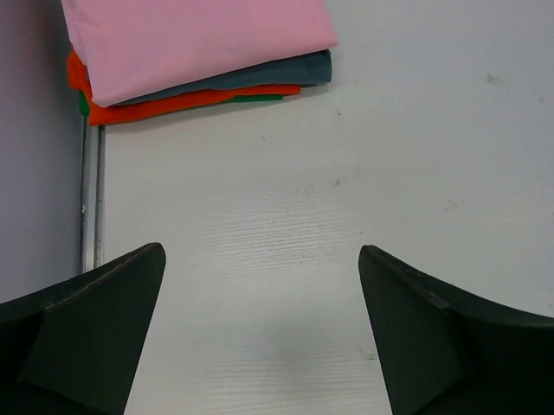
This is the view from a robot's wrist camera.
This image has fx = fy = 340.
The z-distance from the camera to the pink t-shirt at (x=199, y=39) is 33 cm.
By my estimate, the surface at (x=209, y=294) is 37 cm from the camera.
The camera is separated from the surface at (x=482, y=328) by 6 cm.
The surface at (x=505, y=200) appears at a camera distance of 37 cm.
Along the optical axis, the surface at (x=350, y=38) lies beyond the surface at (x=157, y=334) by 6 cm.
